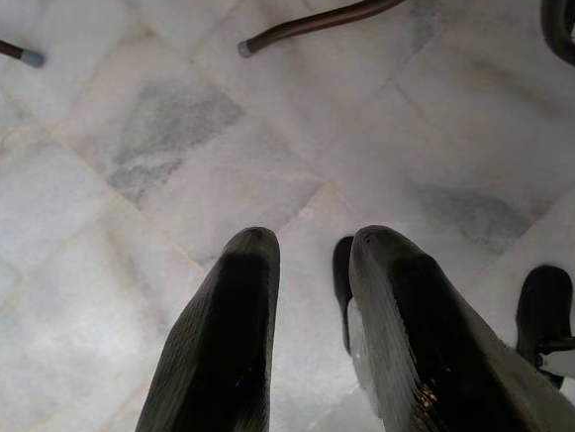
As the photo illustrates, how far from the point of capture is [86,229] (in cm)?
68.1

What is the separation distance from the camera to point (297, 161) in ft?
2.13

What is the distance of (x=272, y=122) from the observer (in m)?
0.65

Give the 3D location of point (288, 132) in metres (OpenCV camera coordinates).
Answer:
(0.002, -0.135, 0.651)

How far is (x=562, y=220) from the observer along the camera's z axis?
61.0cm

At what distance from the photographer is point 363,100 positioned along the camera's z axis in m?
0.64

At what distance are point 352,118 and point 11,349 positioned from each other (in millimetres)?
697

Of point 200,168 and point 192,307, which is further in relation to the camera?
point 200,168

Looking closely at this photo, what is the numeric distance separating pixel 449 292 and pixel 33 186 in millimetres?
784

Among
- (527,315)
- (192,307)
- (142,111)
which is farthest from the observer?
(142,111)

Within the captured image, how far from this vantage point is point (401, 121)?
2.075 ft

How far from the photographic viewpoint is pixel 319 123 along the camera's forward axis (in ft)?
2.12

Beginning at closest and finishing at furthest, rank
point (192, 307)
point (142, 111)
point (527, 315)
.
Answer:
1. point (192, 307)
2. point (527, 315)
3. point (142, 111)

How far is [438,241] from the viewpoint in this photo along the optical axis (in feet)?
2.05

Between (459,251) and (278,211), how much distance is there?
28.9 centimetres

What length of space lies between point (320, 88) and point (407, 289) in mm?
620

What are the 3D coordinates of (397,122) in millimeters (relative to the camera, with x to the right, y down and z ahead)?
(173, -148, 633)

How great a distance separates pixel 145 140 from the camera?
675 mm

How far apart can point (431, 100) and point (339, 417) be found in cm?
51.8

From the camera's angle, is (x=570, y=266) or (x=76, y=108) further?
(x=76, y=108)

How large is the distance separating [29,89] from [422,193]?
2.278 feet

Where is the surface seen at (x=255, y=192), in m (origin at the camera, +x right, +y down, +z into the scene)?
(-0.051, -0.038, 0.654)
